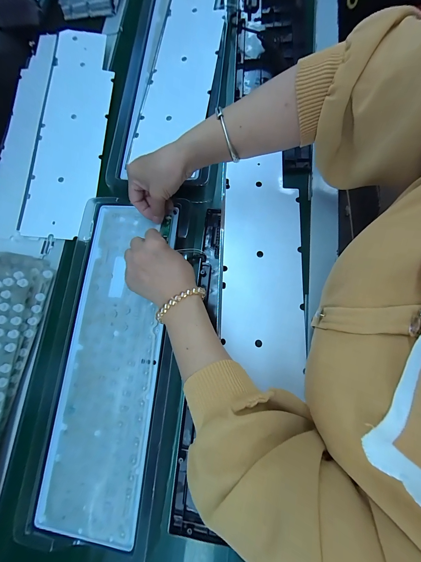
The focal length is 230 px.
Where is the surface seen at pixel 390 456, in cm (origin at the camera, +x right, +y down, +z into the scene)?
(8.7, 8.4, 11.3)

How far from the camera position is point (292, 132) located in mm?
269

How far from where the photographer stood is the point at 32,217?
15.98 inches

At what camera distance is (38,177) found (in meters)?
0.42

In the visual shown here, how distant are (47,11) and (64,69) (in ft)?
0.70

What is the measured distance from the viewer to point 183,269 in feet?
0.91

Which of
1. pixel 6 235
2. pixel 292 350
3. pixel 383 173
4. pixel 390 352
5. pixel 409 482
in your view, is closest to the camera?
pixel 409 482

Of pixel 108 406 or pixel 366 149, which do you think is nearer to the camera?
pixel 366 149

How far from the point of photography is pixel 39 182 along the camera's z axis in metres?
0.42

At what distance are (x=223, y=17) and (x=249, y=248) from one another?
0.45m

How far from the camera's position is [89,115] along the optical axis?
443 millimetres

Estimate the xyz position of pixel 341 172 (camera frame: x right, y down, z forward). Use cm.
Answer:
(14.6, -12.1, 26.1)

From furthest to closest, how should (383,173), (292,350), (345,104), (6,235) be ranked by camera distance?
(6,235) → (292,350) → (383,173) → (345,104)

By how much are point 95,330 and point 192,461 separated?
0.739ft

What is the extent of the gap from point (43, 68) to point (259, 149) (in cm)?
48.2

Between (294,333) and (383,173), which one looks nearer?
(383,173)

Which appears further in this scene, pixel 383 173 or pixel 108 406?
pixel 108 406

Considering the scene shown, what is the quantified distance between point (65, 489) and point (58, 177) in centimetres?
47.6

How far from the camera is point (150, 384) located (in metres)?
0.32

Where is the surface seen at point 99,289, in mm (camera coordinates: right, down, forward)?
(-167, 12, 353)

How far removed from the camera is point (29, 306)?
37.1 centimetres

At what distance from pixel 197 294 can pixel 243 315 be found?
0.09 m

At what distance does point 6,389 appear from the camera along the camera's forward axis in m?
0.33
